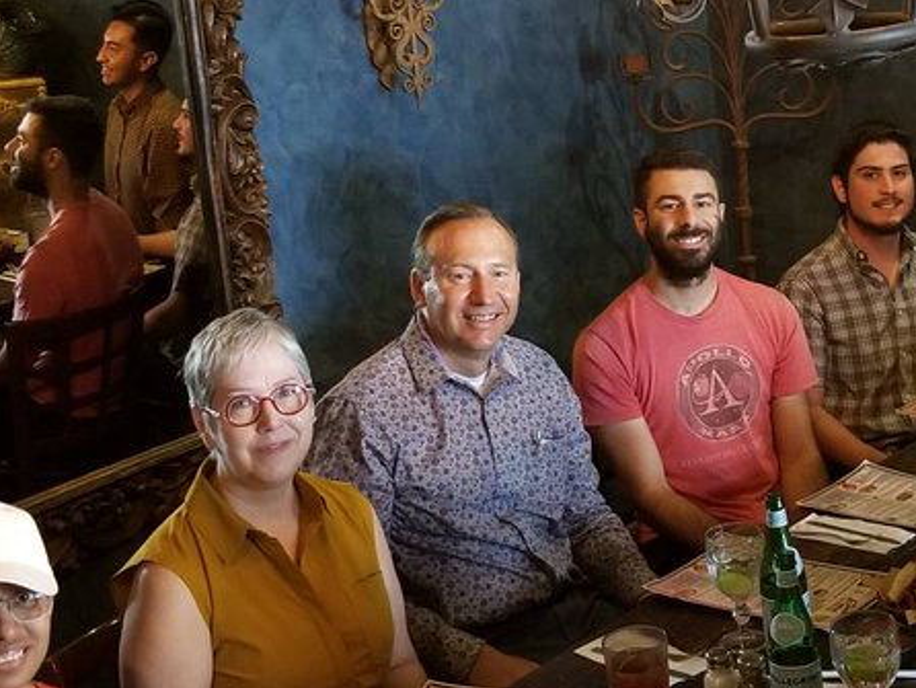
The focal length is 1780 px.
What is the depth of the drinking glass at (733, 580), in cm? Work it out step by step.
Edge pixels: (742, 524), (737, 624)
Real size ~ 16.0 cm
Size in the image = sqrt((742 - 737)**2 + (624 - 524)**2) = 100 px
Depth = focal length * real size / size in the image = 1780 * 16.0 / 100 = 284.8 cm
